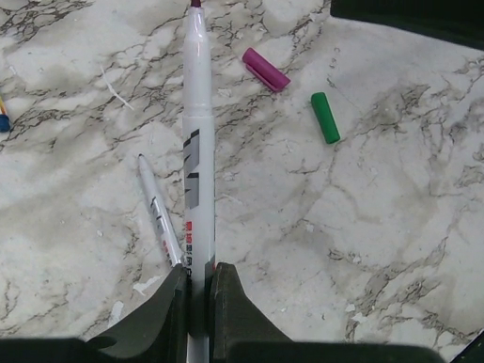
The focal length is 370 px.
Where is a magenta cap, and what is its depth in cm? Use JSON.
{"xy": [258, 66], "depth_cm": 28.8}
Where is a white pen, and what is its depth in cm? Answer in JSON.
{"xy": [160, 216], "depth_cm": 24.2}
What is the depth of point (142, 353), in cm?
6.1
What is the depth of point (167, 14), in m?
0.284
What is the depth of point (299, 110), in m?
0.301
